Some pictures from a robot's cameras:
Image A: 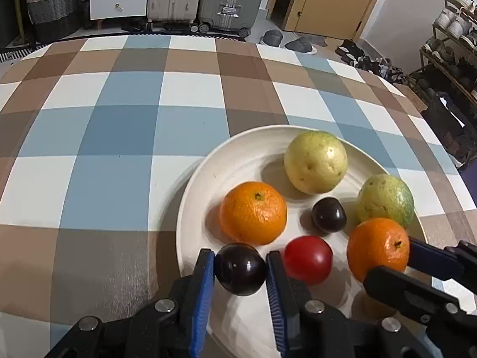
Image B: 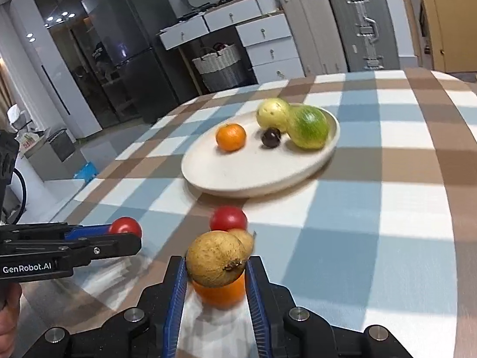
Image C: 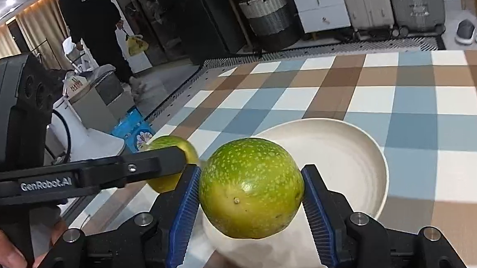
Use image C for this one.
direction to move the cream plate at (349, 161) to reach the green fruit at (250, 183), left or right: left
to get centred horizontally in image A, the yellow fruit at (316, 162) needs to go left.
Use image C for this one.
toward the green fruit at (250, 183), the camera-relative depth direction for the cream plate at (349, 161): closer
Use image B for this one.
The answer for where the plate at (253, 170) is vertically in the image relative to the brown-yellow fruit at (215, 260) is up.
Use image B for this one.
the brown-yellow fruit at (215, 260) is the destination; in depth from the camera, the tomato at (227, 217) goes closer
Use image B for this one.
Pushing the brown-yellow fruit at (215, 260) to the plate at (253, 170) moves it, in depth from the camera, farther
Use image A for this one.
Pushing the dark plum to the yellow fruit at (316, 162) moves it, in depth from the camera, farther
